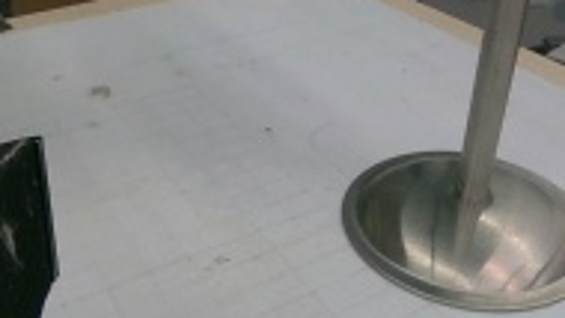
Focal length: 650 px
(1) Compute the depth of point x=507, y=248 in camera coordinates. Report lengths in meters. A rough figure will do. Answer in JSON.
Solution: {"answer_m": 0.37}
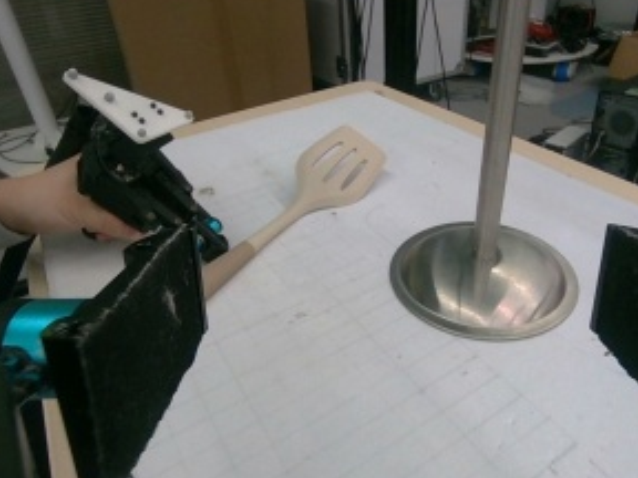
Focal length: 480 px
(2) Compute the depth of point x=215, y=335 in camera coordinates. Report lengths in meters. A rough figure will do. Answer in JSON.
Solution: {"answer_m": 0.36}
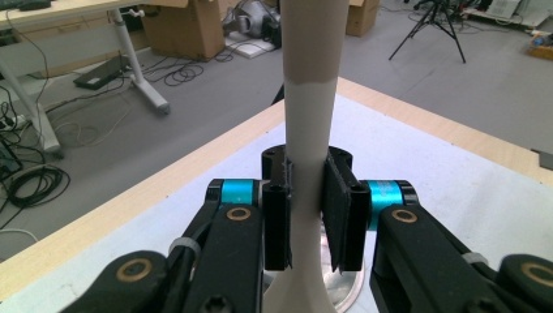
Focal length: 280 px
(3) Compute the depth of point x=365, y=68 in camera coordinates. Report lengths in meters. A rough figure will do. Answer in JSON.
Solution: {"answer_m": 2.14}
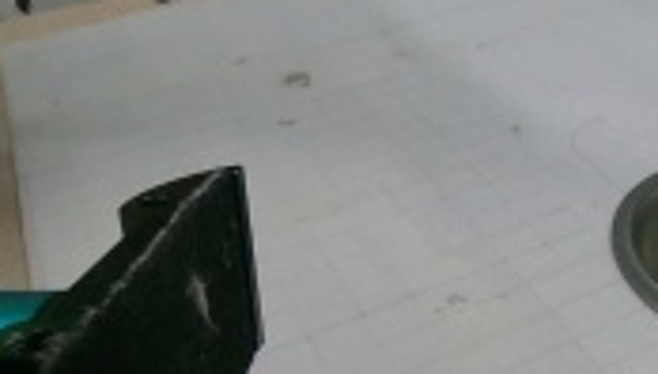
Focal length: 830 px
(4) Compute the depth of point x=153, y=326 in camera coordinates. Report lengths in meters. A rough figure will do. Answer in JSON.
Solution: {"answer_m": 0.08}
